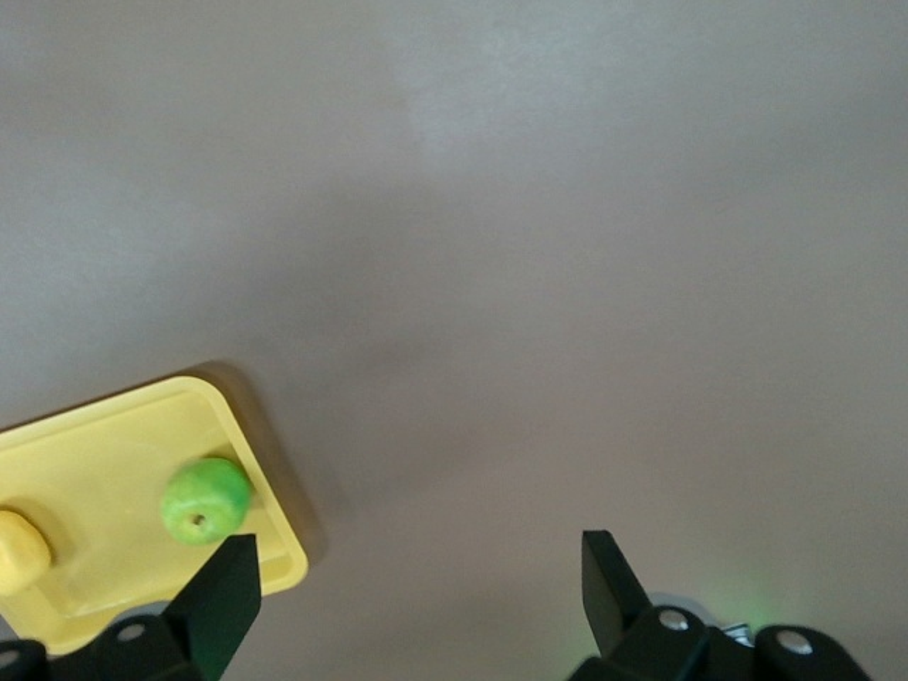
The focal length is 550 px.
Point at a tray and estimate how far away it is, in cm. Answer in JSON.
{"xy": [85, 468], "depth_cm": 57.1}
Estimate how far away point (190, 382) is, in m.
0.510
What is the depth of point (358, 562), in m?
0.629
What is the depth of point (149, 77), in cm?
44.9
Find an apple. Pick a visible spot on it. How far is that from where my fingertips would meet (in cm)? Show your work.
Where the fingertips would meet: at (421, 542), depth ≈ 16.4 cm
Apple: at (206, 500), depth ≈ 51.4 cm
Forward = object depth − fingertip depth = 51.4 − 16.4 = 35.0 cm
Right of the fingertips ≈ -22.5 cm
Down from the fingertips ≈ 8.8 cm
Total distance = √(forward² + right² + down²) = √(35.0² + (-22.5)² + 8.8²) = 42.5 cm
